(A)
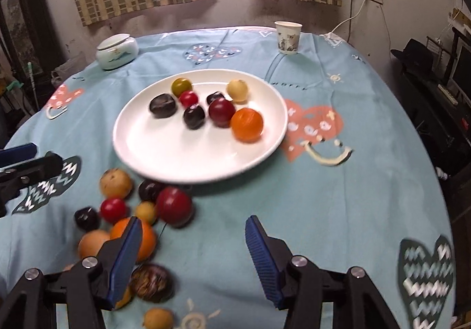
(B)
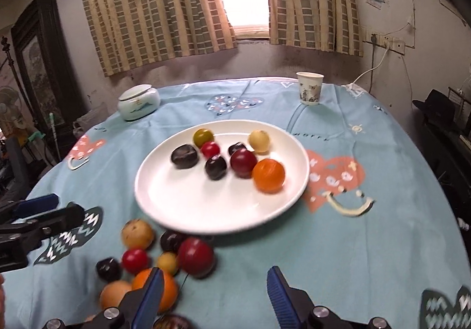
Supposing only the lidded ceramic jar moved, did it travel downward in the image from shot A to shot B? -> Yes.
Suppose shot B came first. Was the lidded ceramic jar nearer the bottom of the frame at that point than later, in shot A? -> Yes.
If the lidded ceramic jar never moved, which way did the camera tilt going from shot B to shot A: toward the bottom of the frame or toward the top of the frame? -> Toward the bottom of the frame.
